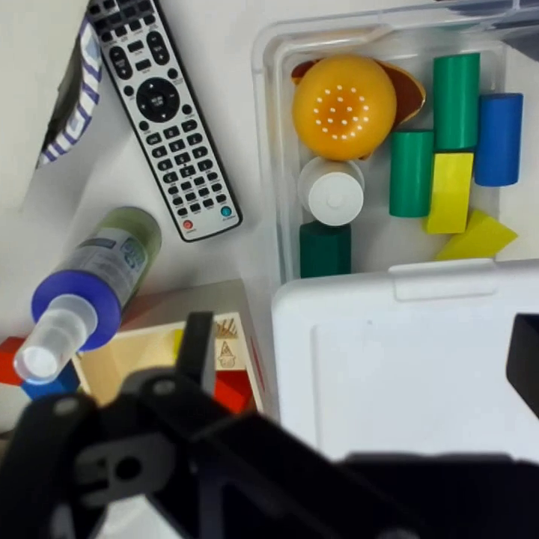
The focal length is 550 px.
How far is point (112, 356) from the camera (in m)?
0.448
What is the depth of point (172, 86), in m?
0.370
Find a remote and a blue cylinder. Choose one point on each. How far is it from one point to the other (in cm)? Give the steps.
Remote: at (138, 49), depth ≈ 36.3 cm
Blue cylinder: at (501, 105), depth ≈ 36.5 cm
Difference in the image plane ≈ 24.3 cm
Depth difference = 36.5 - 36.3 = 0.2 cm
Distance = sqrt(difference in the image plane^2 + depth difference^2) = sqrt(24.3^2 + 0.2^2) = 24.3 cm
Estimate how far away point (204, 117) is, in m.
0.389
